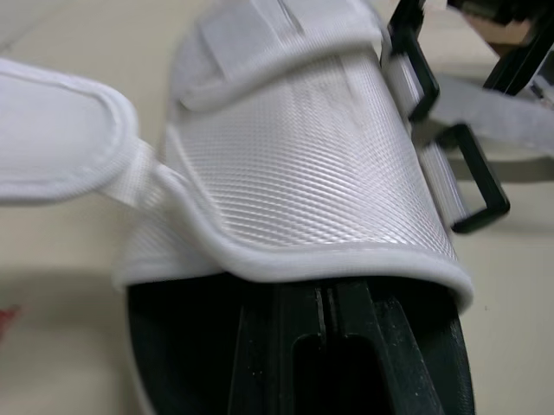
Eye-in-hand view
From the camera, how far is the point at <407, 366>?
About 6 centimeters.

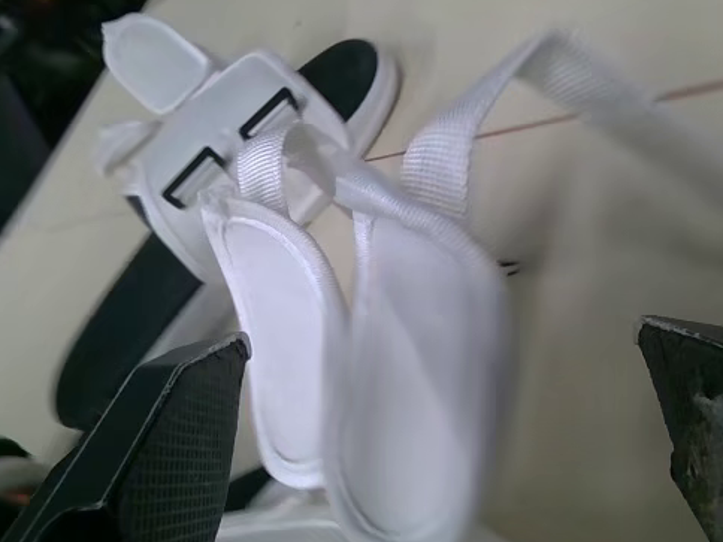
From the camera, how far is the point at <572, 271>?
About 18 centimeters.

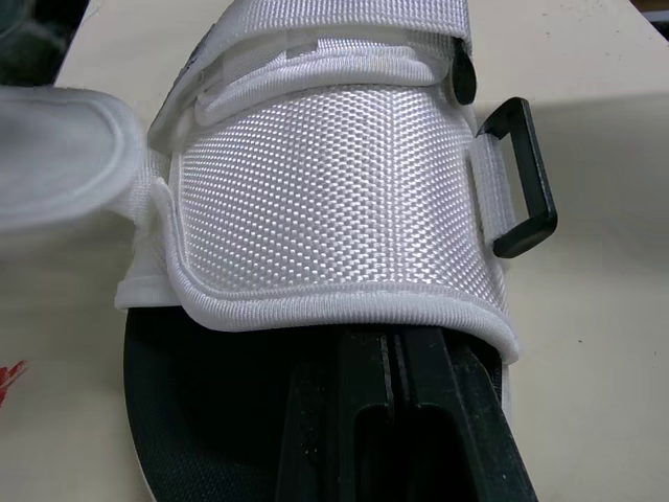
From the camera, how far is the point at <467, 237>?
About 9 centimeters.

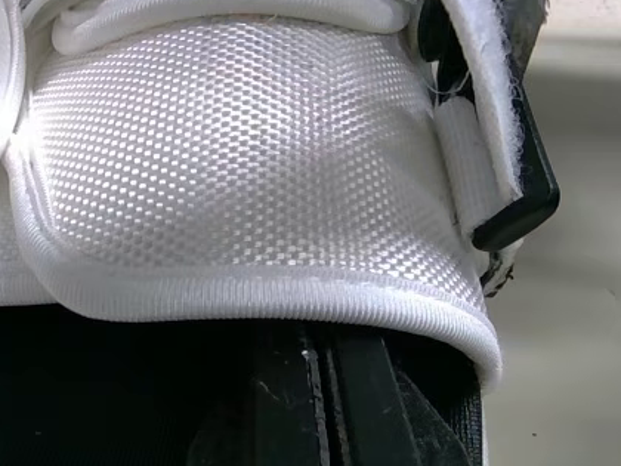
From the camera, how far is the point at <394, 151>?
About 9 centimeters.

